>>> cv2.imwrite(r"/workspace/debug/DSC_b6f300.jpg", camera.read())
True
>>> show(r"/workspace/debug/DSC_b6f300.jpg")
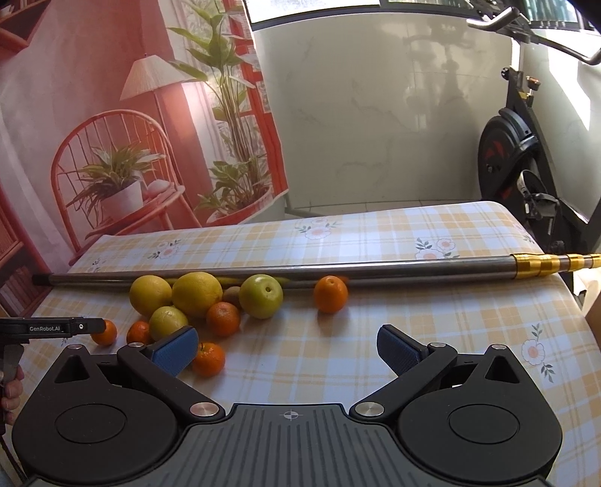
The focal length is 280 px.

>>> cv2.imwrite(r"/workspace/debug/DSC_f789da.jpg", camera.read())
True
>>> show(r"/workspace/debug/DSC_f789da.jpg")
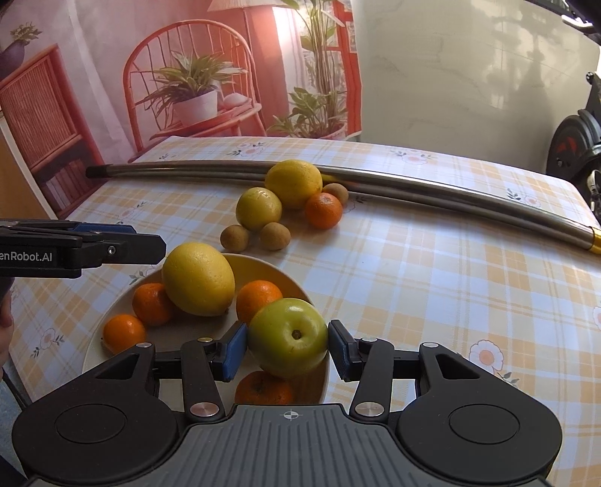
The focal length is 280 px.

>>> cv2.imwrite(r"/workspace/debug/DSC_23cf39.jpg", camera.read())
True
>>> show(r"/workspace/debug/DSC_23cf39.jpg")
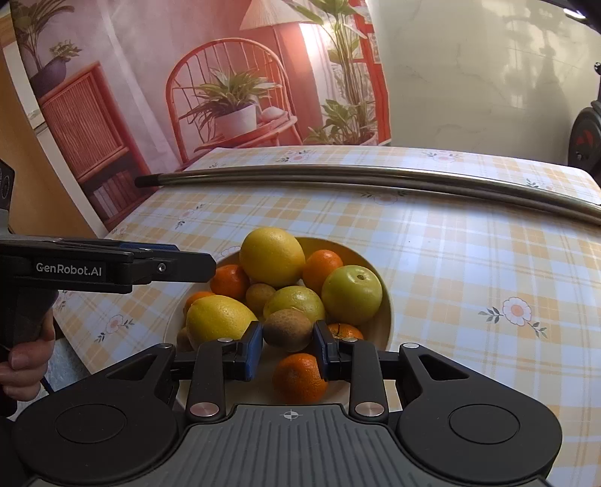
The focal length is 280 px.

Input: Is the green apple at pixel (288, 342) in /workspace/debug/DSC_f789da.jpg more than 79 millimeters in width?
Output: No.
